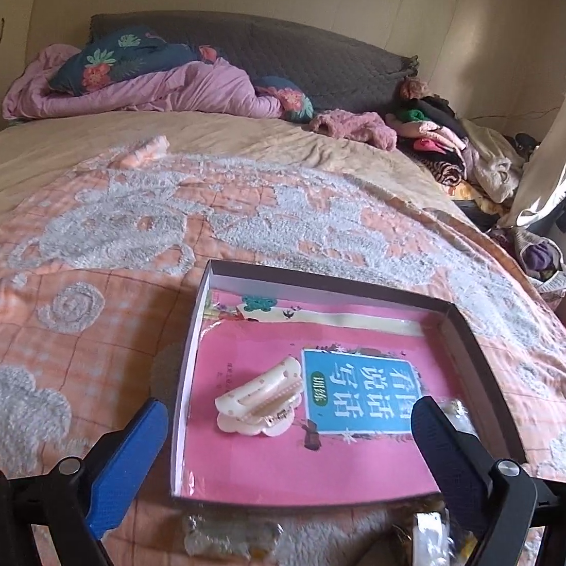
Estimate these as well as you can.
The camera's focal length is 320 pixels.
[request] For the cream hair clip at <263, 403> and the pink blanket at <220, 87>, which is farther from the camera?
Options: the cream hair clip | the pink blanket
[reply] the pink blanket
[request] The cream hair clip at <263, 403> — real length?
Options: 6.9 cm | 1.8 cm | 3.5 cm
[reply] 6.9 cm
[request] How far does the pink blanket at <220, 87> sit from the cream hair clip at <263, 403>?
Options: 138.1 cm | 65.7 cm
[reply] 138.1 cm
